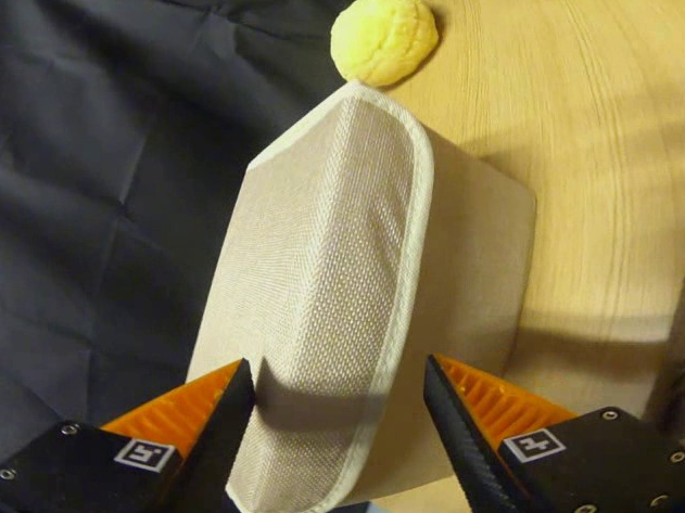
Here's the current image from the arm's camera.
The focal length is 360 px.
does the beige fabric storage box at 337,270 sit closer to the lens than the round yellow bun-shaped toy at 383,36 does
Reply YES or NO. YES
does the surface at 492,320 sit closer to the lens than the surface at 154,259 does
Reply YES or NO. YES
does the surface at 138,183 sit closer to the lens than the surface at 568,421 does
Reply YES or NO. NO
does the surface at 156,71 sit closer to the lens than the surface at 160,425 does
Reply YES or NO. NO
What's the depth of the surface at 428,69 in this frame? 414 mm
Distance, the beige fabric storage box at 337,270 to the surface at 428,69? 420 mm
